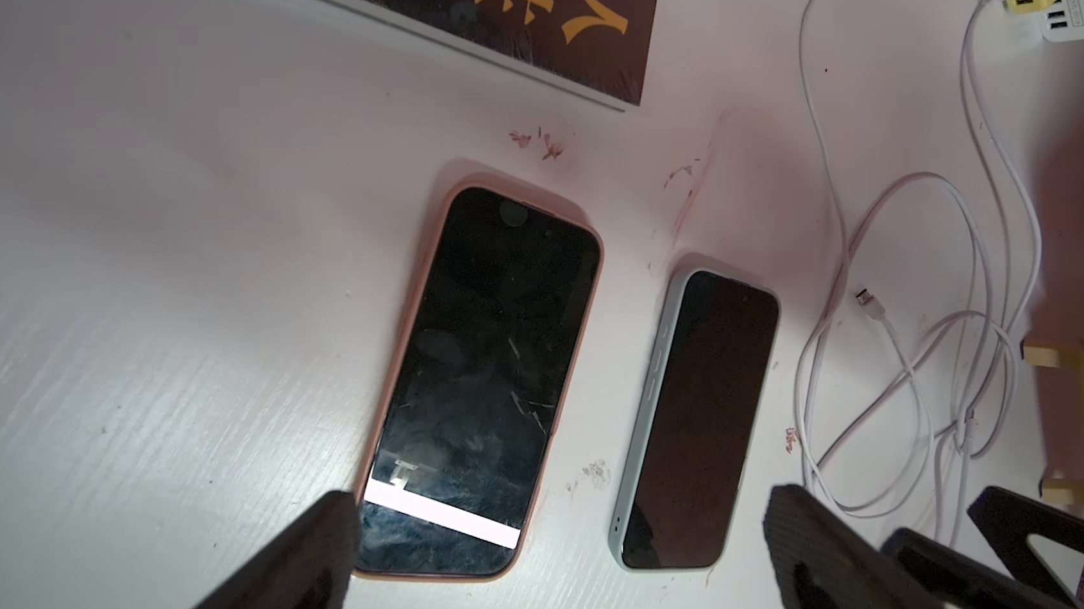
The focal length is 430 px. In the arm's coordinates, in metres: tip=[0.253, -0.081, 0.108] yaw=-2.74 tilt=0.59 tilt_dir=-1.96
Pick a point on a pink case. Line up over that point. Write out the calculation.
Pink case: at (485, 381)
Spot straight below the gripper: (466, 378)
Offset right in the image ≈ 0.008 m
Offset up in the image ≈ -0.002 m
Image right, in the arm's axes = (cos(yaw), sin(yaw)) = (cos(-2.74), sin(-2.74)) = (-0.920, -0.391)
Image up, in the arm's axes = (-sin(yaw), cos(yaw)) = (0.391, -0.920)
Move = offset right × image right + offset up × image up = 0.008 × (-0.920, -0.391) + (-0.002) × (0.391, -0.920) = (-0.008, -0.001) m
Goal = tip + move = (0.253, -0.081) + (-0.008, -0.001) = (0.245, -0.082) m
Distance to move = √((-0.008)² + (-0.001)²) = 0.008 m
Already lined up (within 0.02 m)? 0.008 < 0.02, so yes
